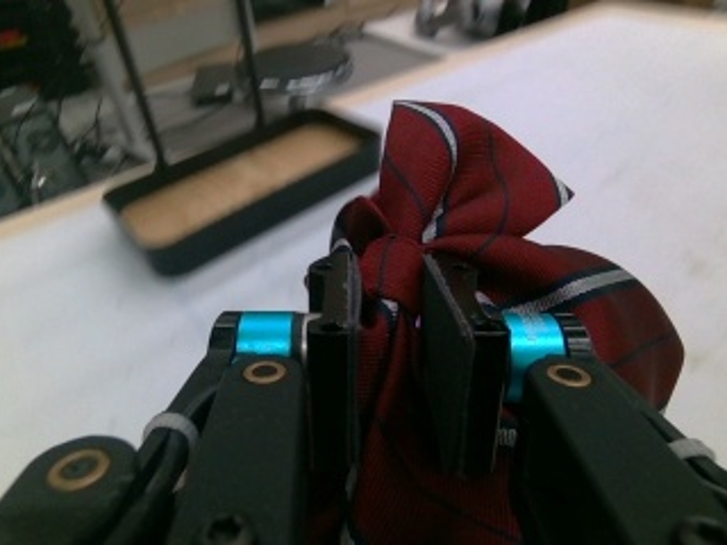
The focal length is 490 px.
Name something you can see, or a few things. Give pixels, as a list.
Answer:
- tray [248,191]
- bow tie [473,216]

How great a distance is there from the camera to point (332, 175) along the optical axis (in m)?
0.363

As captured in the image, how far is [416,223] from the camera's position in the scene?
0.123 m

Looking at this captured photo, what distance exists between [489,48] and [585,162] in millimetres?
329

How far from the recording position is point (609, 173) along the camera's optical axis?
375 millimetres

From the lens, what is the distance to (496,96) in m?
0.493

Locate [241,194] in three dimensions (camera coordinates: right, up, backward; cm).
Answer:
(-9.3, 6.0, -37.4)

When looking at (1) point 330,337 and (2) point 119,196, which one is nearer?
(1) point 330,337

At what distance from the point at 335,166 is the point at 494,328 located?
0.297 meters

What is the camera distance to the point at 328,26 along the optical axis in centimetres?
281.3

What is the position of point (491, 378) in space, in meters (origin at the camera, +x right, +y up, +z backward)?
(0.020, -0.016, -0.078)

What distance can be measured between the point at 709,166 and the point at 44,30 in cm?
277.2

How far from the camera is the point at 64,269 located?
333mm

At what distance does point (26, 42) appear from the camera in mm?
2220

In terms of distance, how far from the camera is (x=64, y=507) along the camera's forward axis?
1.94 inches

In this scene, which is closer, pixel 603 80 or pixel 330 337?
pixel 330 337

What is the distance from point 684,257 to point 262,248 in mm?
263

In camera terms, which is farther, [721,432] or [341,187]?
[341,187]
